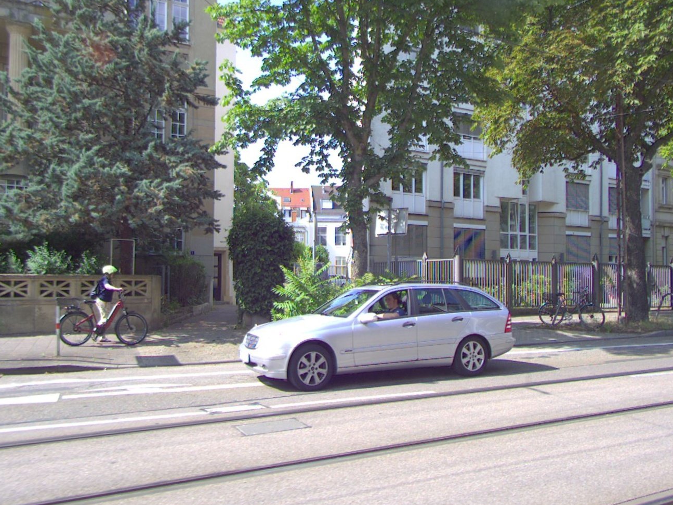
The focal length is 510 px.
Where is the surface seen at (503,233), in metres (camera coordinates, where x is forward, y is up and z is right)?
(29.22, 1.03, 9.21)

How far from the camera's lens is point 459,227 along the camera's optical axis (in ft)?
87.7

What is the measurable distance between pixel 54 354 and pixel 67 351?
1.49ft

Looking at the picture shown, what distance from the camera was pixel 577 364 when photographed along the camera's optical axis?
8.79 m

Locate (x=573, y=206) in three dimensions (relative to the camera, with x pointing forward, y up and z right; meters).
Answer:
(31.29, 2.60, 13.90)

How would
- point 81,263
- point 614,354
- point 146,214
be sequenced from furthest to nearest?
point 81,263 → point 146,214 → point 614,354

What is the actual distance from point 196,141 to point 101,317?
550 cm

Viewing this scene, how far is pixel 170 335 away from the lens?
1209 cm

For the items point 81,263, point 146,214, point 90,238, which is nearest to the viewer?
point 146,214

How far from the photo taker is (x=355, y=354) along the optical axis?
23.6 ft

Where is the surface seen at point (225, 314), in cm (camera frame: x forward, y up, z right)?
(1728, -205, -383)

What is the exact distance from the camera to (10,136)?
1158 centimetres

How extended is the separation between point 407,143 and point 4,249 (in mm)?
11497

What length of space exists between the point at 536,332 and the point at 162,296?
10817 millimetres

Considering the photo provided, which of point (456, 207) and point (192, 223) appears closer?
point (192, 223)

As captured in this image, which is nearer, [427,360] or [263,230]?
[427,360]

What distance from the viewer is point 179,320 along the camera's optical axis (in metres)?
15.3

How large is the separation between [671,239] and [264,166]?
32.7 m

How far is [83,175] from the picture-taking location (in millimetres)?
11014

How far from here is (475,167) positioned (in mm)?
27359

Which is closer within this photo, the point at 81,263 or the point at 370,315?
the point at 370,315

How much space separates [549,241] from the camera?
98.1 ft

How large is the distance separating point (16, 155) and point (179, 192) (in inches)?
168
